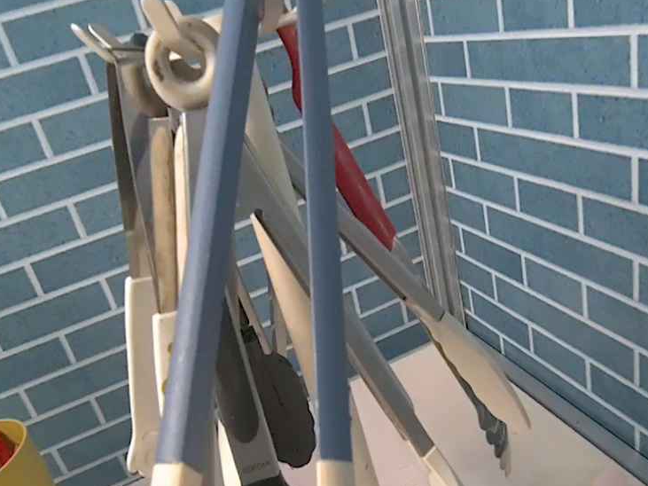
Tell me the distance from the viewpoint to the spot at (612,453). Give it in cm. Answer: 55.4 cm.
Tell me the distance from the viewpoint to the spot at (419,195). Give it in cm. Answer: 77.7 cm.
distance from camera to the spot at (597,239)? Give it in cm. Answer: 53.0 cm.
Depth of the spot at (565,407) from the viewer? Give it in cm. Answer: 62.3 cm.
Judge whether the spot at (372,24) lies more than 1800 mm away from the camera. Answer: No.
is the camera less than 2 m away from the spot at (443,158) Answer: Yes.
